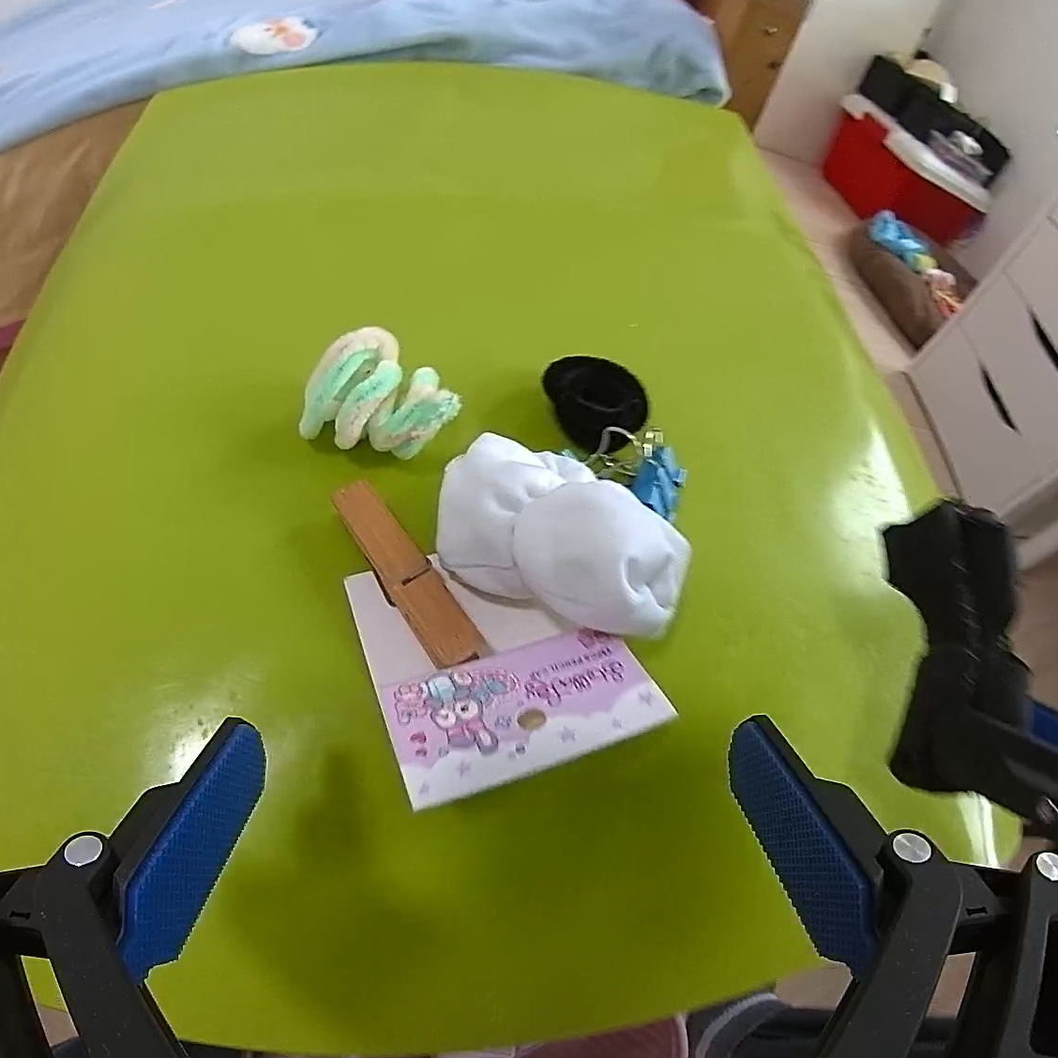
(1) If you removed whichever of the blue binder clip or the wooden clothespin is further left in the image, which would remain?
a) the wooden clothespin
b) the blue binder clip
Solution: b)
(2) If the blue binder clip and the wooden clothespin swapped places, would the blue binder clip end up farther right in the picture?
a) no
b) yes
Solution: a)
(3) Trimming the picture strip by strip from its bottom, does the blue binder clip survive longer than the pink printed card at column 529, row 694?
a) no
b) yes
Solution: b)
